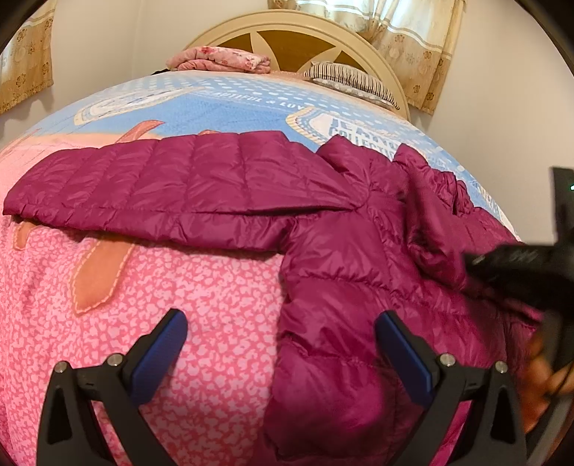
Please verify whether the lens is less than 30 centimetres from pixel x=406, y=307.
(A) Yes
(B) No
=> A
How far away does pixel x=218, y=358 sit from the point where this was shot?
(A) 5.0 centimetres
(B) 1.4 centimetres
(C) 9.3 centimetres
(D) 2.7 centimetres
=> C
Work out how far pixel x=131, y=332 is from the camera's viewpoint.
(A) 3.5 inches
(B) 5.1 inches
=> A
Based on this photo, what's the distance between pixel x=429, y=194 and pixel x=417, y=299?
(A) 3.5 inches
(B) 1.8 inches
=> A
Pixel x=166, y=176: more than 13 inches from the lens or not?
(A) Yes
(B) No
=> B
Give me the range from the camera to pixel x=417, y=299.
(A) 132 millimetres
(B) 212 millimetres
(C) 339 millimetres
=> A
